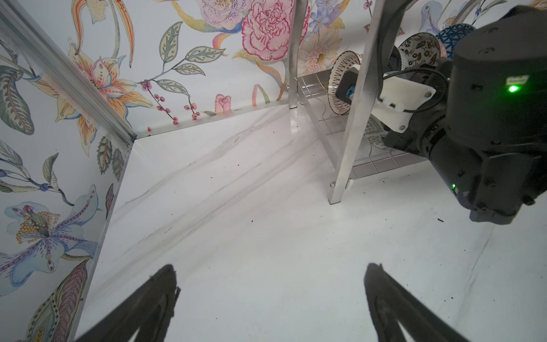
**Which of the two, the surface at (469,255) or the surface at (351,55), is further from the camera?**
surface at (351,55)

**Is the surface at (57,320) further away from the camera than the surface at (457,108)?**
yes

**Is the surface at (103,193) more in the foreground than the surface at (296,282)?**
no

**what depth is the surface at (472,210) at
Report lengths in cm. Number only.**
16.4

